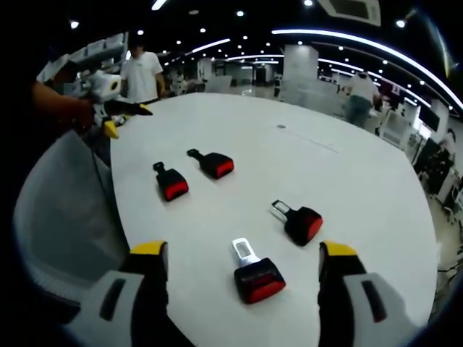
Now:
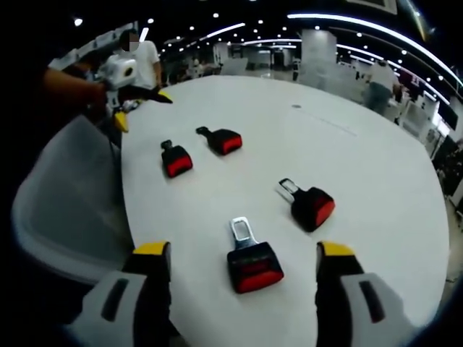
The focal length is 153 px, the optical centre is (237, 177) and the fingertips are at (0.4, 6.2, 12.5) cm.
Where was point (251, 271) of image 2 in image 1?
[258, 284]
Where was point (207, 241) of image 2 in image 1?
[212, 262]
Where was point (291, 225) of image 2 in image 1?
[285, 241]
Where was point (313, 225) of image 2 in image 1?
[305, 240]
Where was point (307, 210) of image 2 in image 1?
[299, 227]
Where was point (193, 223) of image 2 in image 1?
[196, 246]
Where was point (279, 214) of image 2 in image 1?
[274, 232]
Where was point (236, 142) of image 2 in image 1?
[228, 166]
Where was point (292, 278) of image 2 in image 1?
[293, 287]
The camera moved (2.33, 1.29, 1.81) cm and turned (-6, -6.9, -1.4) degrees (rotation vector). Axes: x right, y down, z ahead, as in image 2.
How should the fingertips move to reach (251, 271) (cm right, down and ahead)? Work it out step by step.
Match in image 1: (258, 284)
Lens distortion: too large to triangulate
Depth ≈ 11.9 cm
Right of the camera ≈ 1.3 cm
Down from the camera ≈ 8.6 cm
Offset = (right, down, depth) - fingertips = (1.3, 8.6, 11.9) - (0.4, 6.2, 12.5) = (0.9, 2.4, -0.6) cm
Between the fingers? no
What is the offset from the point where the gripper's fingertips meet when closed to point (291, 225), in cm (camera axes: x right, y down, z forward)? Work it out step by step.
Match in image 1: (285, 241)
Lens distortion: too large to triangulate
Depth ≈ 18.3 cm
Right of the camera ≈ 7.0 cm
Down from the camera ≈ 6.2 cm
Offset = (right, down, depth) - fingertips = (7.0, 6.2, 18.3) - (0.4, 6.2, 12.5) = (6.6, 0.0, 5.8) cm
Between the fingers? no
